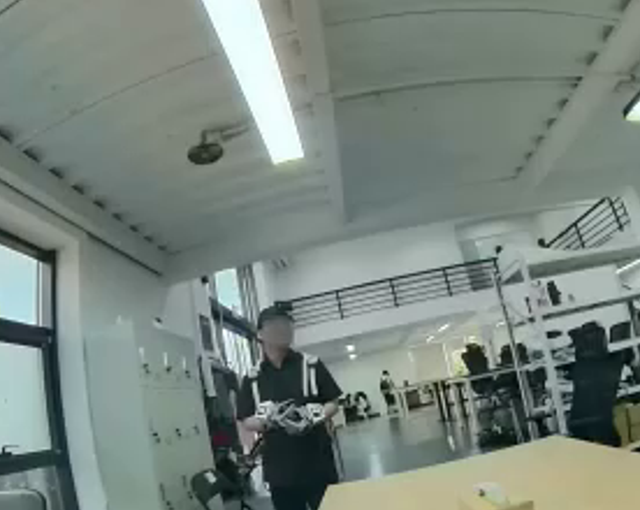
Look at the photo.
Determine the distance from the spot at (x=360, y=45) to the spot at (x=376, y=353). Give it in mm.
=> Straight line: 4067 millimetres.
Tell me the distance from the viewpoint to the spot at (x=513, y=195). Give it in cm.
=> Somewhere near 326.3 centimetres.
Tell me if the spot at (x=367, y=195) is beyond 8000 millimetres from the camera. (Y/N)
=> N
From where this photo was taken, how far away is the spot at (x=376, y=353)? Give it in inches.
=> 195.4 inches or so.
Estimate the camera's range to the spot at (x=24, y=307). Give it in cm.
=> I'd estimate 203.9 centimetres.
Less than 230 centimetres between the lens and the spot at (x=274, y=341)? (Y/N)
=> Y
